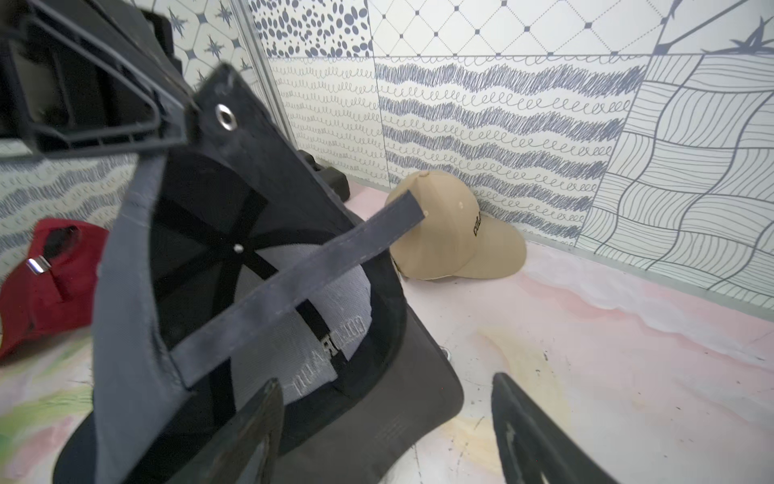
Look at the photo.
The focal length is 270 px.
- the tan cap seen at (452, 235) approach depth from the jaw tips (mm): 303
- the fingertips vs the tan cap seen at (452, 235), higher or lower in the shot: lower
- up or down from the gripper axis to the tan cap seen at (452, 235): down
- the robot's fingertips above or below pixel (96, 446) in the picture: above
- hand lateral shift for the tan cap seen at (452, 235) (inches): 4.0 right
